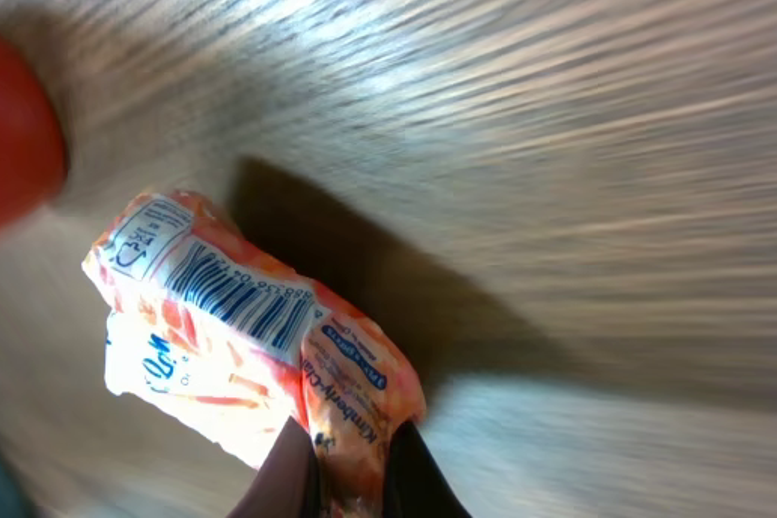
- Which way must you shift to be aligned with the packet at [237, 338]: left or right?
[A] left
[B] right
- A
